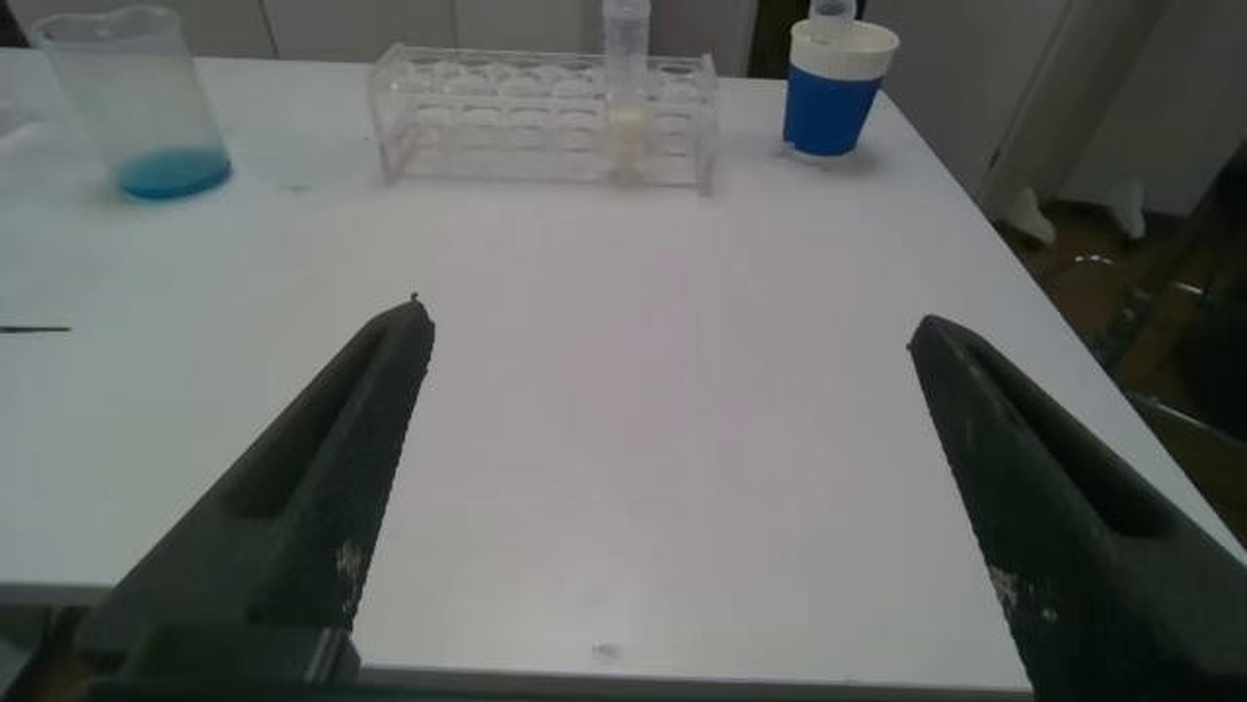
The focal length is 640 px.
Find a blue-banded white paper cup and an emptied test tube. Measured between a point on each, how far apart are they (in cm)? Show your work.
Blue-banded white paper cup: pixel (838, 69), depth ≈ 44.7 cm
Emptied test tube: pixel (626, 45), depth ≈ 41.6 cm
Difference in the image plane ≈ 15.1 cm
Depth difference = 44.7 − 41.6 = 3.1 cm
Distance = √(difference in the image plane² + depth difference²) = √(15.1² + 3.1²) = 15.4 cm
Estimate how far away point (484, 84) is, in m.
0.448
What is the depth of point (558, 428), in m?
0.294
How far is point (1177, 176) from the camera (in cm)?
166.9
